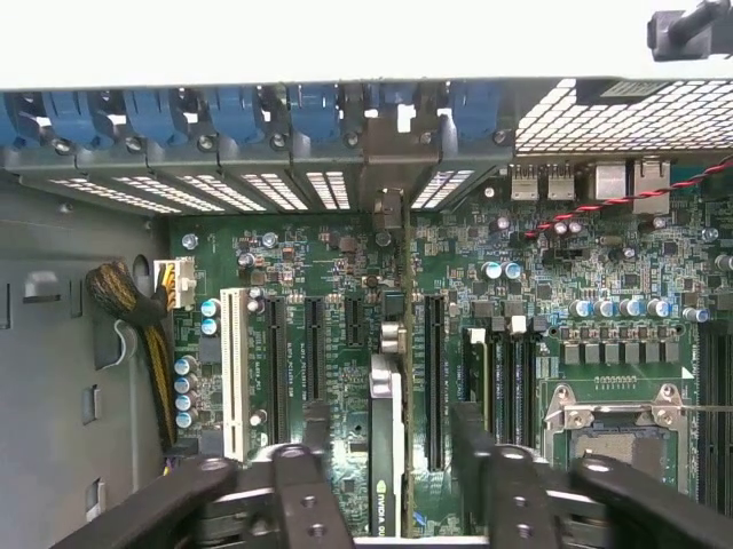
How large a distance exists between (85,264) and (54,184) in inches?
1.59

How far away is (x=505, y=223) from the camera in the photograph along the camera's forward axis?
0.224m

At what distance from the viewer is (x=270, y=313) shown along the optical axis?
0.230 meters

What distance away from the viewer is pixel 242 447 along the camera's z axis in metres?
0.223

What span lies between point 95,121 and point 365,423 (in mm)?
180

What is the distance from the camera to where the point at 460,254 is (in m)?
0.233

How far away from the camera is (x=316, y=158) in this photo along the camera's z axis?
12.6 cm

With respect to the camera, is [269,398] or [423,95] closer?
[423,95]

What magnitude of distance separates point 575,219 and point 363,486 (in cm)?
17.7

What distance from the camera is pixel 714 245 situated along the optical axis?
23.3cm

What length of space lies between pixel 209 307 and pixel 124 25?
6.28 inches

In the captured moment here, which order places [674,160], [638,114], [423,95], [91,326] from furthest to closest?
[674,160] → [91,326] → [638,114] → [423,95]

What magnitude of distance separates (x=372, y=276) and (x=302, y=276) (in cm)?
3.6

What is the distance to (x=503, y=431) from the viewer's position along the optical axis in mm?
232

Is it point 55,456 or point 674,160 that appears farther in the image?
point 674,160

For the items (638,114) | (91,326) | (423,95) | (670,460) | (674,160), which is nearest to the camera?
(423,95)

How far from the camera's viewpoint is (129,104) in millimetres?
110

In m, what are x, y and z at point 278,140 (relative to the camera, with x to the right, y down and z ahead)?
(-0.024, -0.039, 0.124)

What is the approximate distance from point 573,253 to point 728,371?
0.105m

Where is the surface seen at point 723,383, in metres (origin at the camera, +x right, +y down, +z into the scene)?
(0.186, 0.054, 0.231)

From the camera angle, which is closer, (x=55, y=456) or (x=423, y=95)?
(x=423, y=95)

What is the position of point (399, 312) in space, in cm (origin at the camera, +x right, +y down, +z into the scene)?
(1.6, 1.6, 22.0)

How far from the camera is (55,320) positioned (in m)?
0.157
